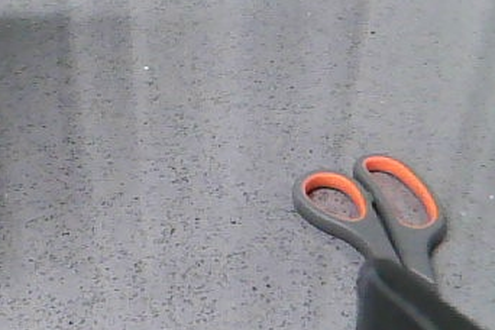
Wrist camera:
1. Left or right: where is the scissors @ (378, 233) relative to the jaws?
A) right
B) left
A) right
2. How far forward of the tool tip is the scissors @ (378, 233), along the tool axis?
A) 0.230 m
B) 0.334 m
A) 0.230 m
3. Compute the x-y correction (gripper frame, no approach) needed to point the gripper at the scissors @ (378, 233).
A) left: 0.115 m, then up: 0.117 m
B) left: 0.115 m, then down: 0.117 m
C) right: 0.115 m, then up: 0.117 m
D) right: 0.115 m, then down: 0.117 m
D) right: 0.115 m, then down: 0.117 m
